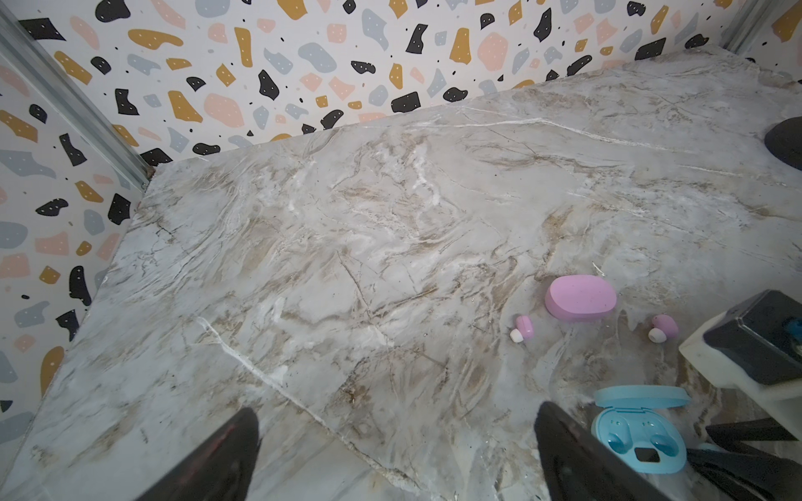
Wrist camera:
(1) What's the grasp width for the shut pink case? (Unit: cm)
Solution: 4.2cm
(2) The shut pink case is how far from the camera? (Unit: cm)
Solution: 27.0cm
